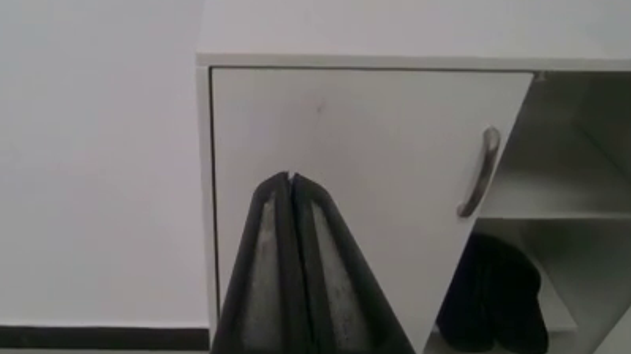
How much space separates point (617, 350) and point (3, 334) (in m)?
1.123

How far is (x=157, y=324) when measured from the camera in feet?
3.508

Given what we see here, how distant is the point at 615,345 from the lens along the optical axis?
2.433 feet

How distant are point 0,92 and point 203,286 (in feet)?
1.690

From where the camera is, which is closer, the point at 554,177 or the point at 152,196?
the point at 554,177

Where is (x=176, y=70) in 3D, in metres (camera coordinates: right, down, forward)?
(-0.202, -0.154, 0.739)

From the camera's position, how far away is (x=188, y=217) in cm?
89.9

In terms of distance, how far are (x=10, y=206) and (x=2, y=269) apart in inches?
6.83

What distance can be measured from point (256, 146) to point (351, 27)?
13.3 centimetres

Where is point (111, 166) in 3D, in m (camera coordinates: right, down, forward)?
(-0.336, -0.018, 0.819)

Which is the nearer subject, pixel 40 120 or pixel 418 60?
pixel 418 60

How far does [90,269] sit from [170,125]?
37.3 cm

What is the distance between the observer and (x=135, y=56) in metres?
0.719

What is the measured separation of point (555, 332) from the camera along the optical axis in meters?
0.894

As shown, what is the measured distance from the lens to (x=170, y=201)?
87.5cm

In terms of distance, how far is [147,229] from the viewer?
0.909 meters

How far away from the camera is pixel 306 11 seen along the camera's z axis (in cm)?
49.7

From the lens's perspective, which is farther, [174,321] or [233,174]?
[174,321]

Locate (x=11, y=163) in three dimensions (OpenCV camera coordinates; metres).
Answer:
(-0.498, -0.024, 0.795)

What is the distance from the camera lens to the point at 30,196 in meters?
0.837

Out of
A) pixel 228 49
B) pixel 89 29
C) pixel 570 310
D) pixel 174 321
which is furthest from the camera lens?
pixel 174 321

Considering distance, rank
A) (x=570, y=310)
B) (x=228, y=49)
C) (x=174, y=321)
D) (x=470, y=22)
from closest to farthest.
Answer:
(x=228, y=49)
(x=470, y=22)
(x=570, y=310)
(x=174, y=321)

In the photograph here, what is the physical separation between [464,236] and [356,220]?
12.2 centimetres
